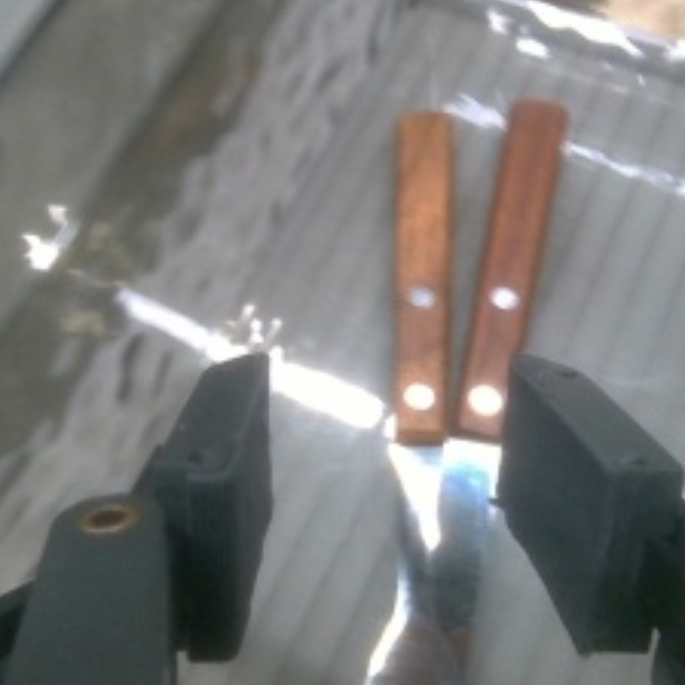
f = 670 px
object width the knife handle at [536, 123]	15 mm.
